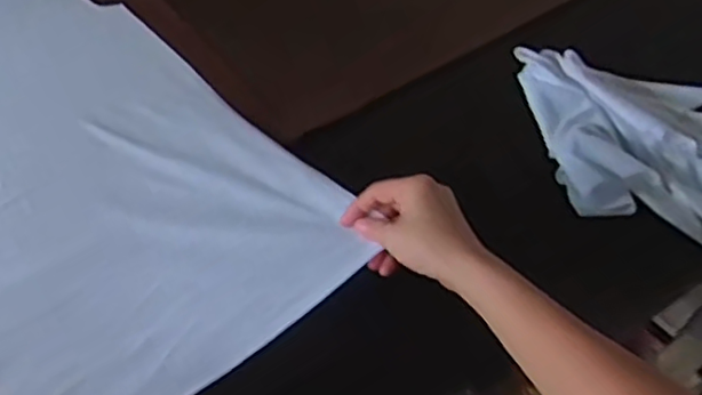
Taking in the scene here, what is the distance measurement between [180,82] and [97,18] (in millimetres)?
162

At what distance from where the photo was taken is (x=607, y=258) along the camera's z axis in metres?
0.750

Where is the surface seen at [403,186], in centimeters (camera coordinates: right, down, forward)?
(3.7, -0.6, 57.7)

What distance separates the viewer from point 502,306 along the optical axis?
501mm

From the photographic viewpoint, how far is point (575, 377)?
1.494 feet

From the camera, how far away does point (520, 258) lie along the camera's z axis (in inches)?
31.90

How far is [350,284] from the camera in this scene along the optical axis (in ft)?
1.903

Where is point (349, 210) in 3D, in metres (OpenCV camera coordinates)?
(-0.006, 0.013, 0.615)

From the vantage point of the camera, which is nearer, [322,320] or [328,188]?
[322,320]

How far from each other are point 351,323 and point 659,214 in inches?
12.83

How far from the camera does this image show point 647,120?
0.780 metres

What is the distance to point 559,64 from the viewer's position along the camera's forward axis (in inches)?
32.23

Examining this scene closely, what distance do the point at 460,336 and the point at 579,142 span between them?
0.254 meters

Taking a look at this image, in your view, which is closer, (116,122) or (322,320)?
(322,320)

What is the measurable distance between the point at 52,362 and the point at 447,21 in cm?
114.5

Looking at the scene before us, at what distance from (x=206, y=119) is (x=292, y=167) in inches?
4.61

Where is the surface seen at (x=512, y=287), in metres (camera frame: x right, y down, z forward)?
(0.106, 0.065, 0.504)

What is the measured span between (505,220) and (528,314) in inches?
12.56

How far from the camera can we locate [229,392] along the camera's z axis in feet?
1.765

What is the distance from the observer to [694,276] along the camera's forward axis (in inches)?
28.32
